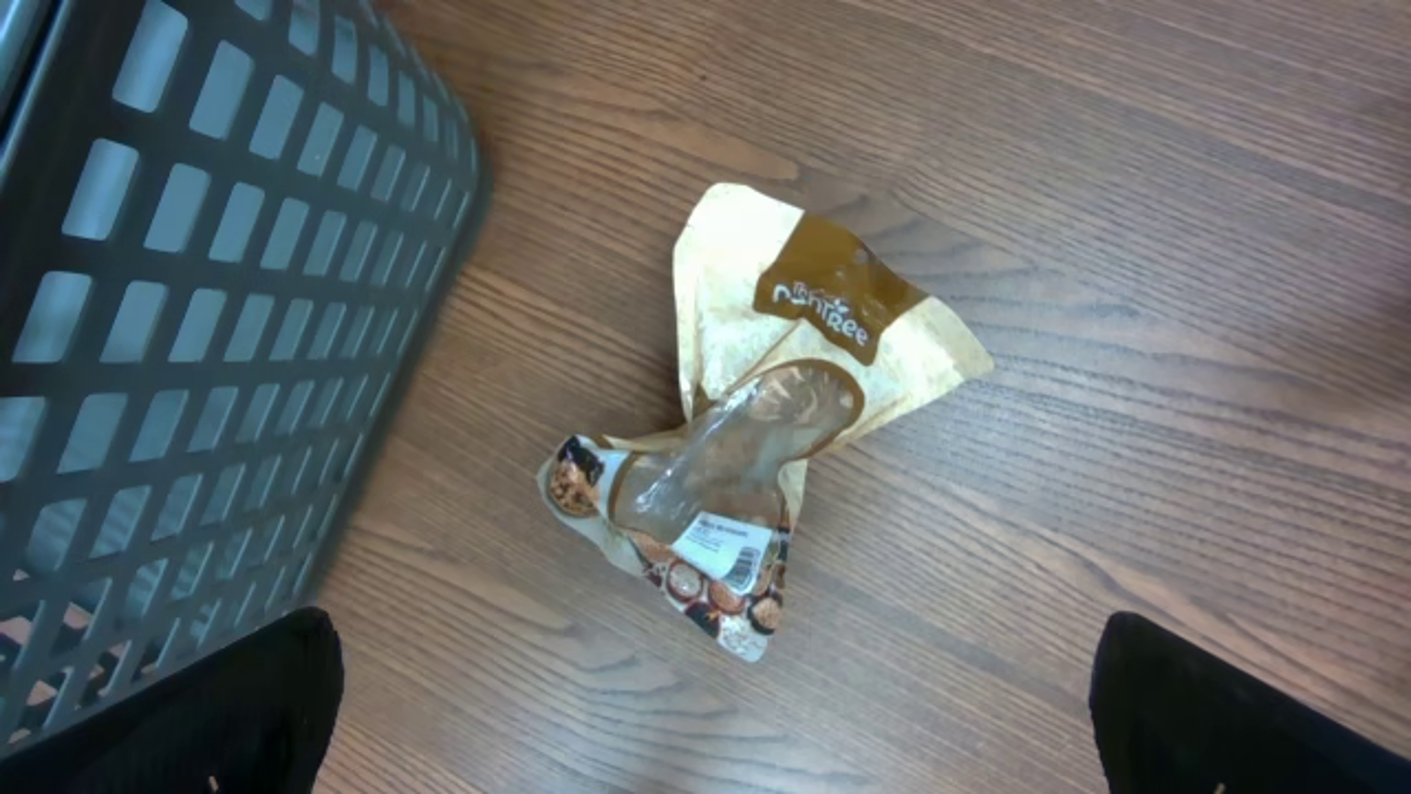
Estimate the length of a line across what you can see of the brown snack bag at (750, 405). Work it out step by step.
Actual size ≈ 19.0 cm
Endpoints: (626, 567), (870, 251)
Size in pixels = √((870 − 626)² + (567 − 251)²) = 399 px
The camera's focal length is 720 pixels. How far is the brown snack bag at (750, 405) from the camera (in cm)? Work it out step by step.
Distance = focal length × actual size ÷ size in pixels = 720 × 19.0 ÷ 399 = 34.3 cm
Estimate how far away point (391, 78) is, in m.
0.278
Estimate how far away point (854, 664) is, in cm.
38.6
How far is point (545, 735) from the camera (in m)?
0.417
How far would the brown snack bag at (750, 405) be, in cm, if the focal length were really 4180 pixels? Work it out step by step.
Distance = focal length × actual size ÷ size in pixels = 4180 × 19.0 ÷ 399 = 199.0 cm
